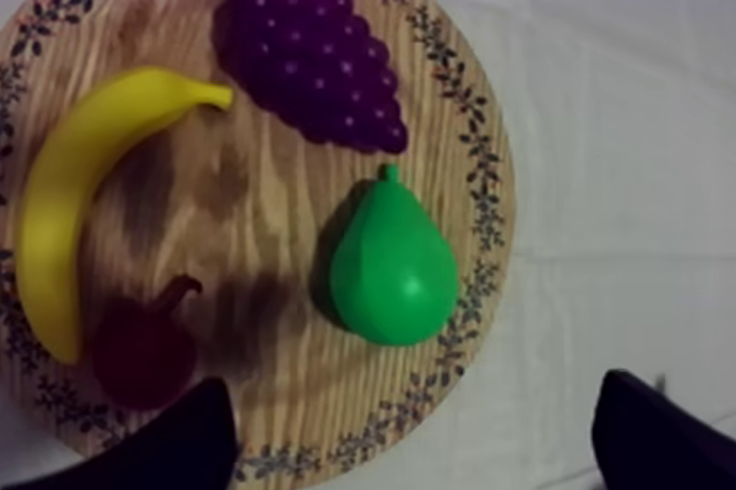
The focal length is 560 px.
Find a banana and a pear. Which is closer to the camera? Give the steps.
Banana: at (77, 188), depth ≈ 21.2 cm
Pear: at (389, 275), depth ≈ 26.3 cm
Depths: 21.2 < 26.3
Closer to the camera: banana
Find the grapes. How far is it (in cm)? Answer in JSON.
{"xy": [317, 67], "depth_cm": 25.2}
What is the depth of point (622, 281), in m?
0.427
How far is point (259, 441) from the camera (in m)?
0.287
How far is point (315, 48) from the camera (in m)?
0.248
